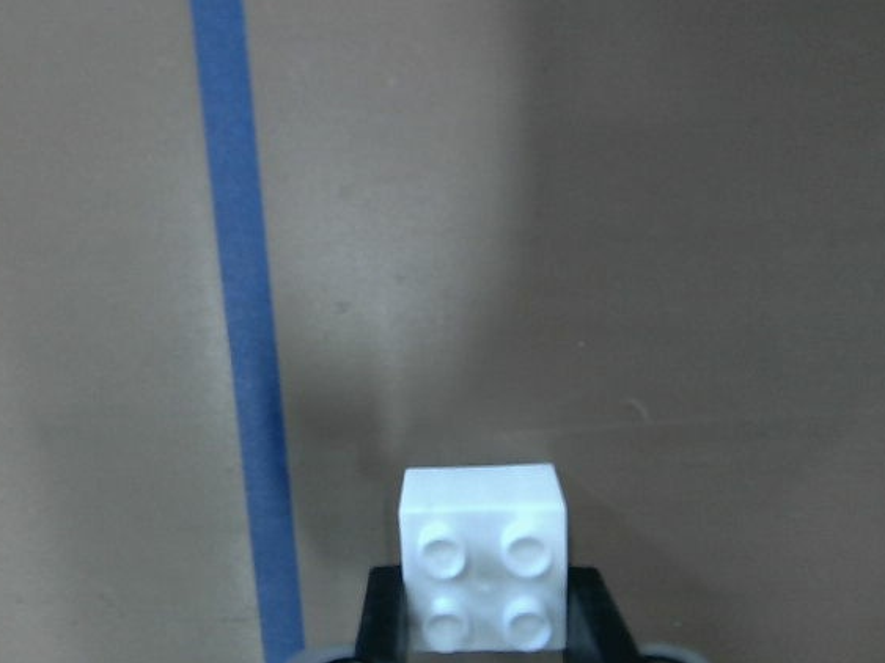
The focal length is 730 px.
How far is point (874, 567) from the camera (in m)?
0.162
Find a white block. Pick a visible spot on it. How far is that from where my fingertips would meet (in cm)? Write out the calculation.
Where the fingertips would meet: at (491, 603), depth: about 16.0 cm
White block: at (481, 528), depth: about 14.3 cm
Forward = object depth - fingertip depth = 14.3 - 16.0 = -1.7 cm
Right of the fingertips: about -0.3 cm
Down from the fingertips: about -2.1 cm
Straight-line distance = sqrt(forward^2 + right^2 + down^2) = sqrt((-1.7)^2 + (-0.3)^2 + (-2.1)^2) = 2.7 cm
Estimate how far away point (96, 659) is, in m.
0.179
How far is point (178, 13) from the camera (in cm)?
13.9
